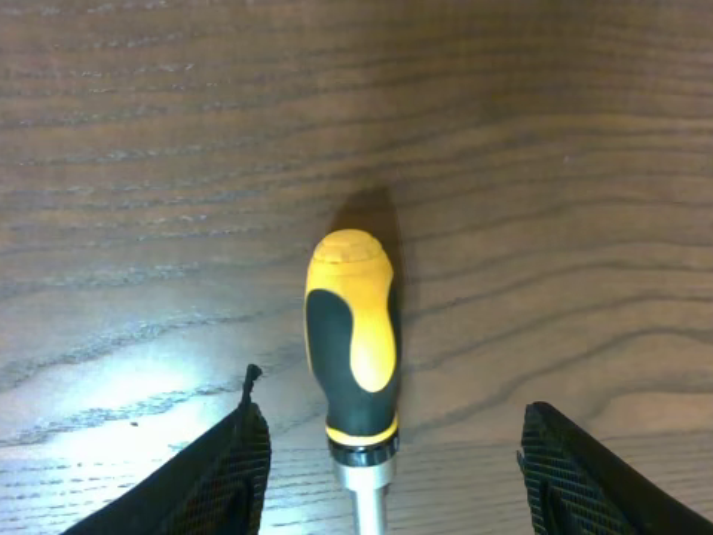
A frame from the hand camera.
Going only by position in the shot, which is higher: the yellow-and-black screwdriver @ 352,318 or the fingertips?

The yellow-and-black screwdriver @ 352,318 is higher in the shot.

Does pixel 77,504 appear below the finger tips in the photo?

Yes.

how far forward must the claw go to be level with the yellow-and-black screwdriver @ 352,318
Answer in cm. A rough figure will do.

The yellow-and-black screwdriver @ 352,318 is 5 centimetres ahead.

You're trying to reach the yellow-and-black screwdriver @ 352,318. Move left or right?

Pretty sure it's left.

